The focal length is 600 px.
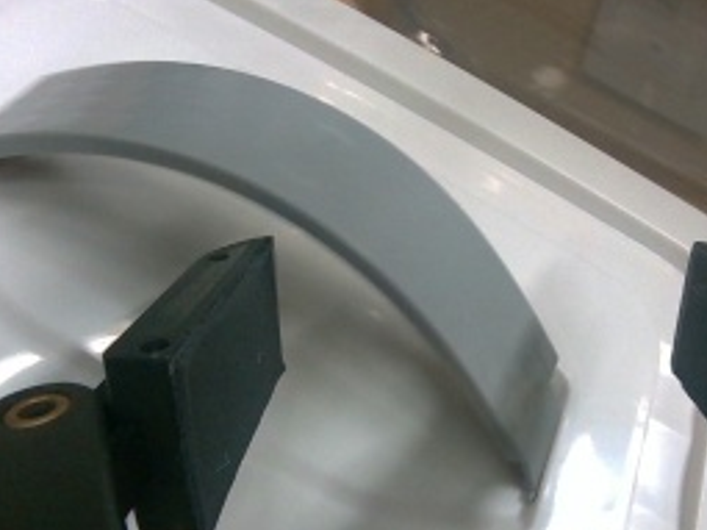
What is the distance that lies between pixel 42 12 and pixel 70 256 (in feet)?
0.222

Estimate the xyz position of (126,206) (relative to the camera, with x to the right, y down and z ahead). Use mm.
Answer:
(-48, -12, 134)

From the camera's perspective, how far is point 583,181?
16.2 centimetres

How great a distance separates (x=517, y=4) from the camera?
0.197 metres

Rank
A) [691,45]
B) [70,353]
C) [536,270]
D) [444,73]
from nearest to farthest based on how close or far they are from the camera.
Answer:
1. [70,353]
2. [536,270]
3. [444,73]
4. [691,45]

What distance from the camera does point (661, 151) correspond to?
7.07 inches

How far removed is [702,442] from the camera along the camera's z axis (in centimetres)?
13.5

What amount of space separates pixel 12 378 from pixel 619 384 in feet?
0.417

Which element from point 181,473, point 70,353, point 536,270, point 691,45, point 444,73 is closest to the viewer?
point 181,473

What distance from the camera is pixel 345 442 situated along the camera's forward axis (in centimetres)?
12.1

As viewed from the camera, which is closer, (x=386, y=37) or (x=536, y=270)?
(x=536, y=270)

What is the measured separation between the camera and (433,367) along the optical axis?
0.432ft

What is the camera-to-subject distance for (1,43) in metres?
0.148

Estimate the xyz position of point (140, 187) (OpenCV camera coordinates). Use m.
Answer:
(-0.045, -0.016, 0.133)

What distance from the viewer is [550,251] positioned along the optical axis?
15.3 centimetres

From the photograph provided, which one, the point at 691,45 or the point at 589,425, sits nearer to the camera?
the point at 589,425

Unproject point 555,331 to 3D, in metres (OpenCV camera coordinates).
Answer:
(0.050, 0.016, 0.142)

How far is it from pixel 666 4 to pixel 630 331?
5.87 inches

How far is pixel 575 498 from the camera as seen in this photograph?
124 millimetres

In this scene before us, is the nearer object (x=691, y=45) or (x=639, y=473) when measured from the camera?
(x=639, y=473)

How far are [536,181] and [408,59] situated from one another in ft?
0.168

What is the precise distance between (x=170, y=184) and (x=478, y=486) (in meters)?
0.088
